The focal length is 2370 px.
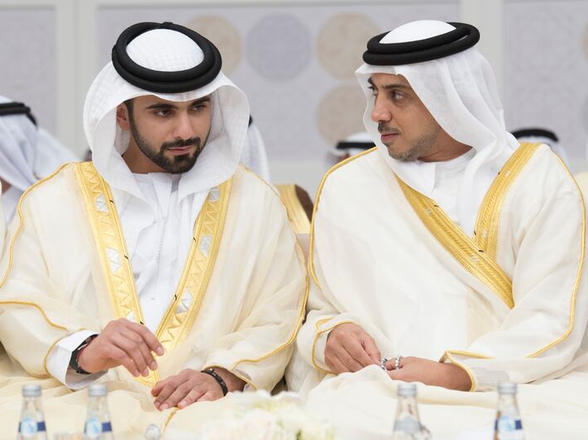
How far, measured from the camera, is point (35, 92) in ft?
58.4

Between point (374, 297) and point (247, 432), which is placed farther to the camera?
point (374, 297)

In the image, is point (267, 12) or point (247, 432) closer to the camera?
point (247, 432)

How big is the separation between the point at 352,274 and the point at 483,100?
2.43 ft

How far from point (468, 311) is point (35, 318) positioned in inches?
55.4

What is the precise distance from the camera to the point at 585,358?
757 cm

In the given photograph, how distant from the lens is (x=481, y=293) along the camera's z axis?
7.69 meters

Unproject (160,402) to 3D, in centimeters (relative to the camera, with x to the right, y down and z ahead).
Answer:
(-41, 56, 728)

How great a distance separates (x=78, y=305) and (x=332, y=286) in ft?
2.84

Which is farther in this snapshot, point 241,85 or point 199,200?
point 241,85

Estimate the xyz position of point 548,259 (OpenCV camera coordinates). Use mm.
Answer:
(802, 125, 7452)

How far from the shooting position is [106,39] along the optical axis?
57.9ft

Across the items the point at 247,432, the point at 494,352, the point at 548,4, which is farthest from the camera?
the point at 548,4

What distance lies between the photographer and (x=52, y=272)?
26.4 ft

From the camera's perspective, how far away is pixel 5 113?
1352 cm

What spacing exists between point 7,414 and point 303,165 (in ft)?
34.8

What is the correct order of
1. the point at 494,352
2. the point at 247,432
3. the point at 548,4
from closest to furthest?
the point at 247,432, the point at 494,352, the point at 548,4

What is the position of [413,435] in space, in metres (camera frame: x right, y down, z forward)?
(0.25, 0.45, 4.93)

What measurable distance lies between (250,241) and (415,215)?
0.61 m

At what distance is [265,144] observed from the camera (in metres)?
17.5

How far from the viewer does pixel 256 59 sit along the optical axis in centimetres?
1753

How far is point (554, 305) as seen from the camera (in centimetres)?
734

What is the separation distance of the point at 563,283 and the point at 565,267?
6 centimetres
